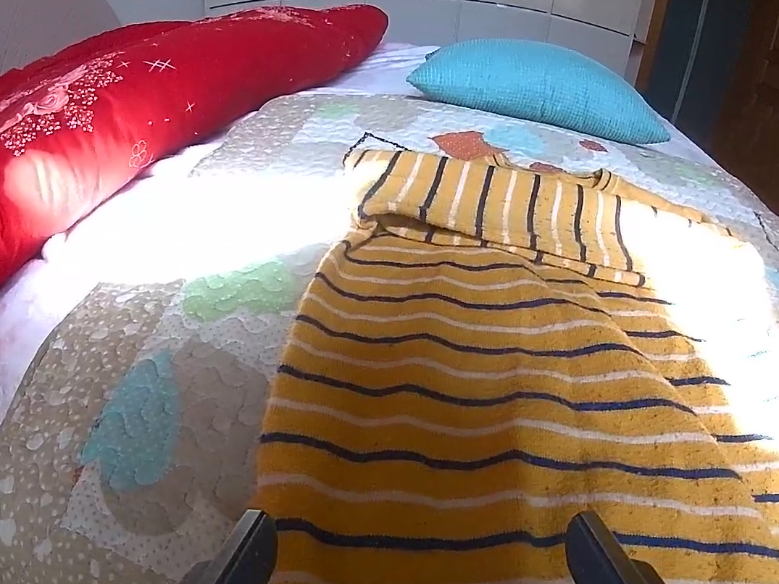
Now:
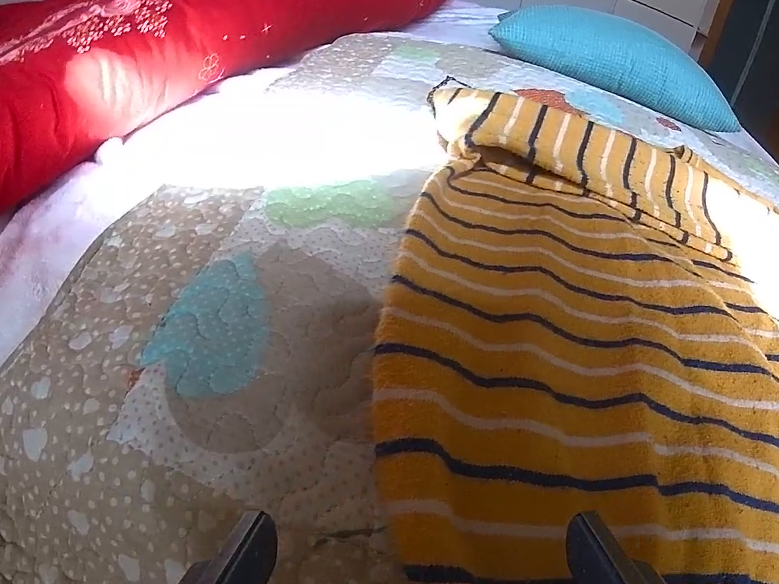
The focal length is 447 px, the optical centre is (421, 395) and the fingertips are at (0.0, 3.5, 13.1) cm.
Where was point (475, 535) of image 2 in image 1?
out of view
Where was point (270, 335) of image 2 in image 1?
[181, 430]
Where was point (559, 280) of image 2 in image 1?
[445, 343]
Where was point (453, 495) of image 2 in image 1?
[319, 566]
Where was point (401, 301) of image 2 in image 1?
[284, 390]
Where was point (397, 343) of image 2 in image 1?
[277, 432]
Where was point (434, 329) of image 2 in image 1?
[312, 414]
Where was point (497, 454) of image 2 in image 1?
[367, 524]
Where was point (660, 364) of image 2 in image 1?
[542, 416]
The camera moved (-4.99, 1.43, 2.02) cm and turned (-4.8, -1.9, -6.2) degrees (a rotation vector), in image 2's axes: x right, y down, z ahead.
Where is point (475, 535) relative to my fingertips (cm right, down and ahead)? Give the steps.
Same point in image 1: out of view, so can't triangulate
Estimated depth ≈ 14.8 cm
Right of the camera ≈ 1.9 cm
Down from the camera ≈ 4.8 cm
From the fingertips = (right, down, depth) - fingertips = (1.9, 4.8, 14.8) - (0.0, 3.5, 13.1) = (1.9, 1.3, 1.7) cm
Would closing now pinch that exact spot? maybe
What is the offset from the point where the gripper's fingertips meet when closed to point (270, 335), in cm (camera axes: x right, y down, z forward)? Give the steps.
Same point in image 1: (181, 430)
Lens distortion: too large to triangulate
Estimated depth ≈ 19.1 cm
Right of the camera ≈ -6.8 cm
Down from the camera ≈ -2.7 cm
From the fingertips = (right, down, depth) - fingertips = (-6.8, -2.7, 19.1) - (0.0, 3.5, 13.1) = (-6.8, -6.2, 6.0) cm
Would closing now pinch that exact spot? no
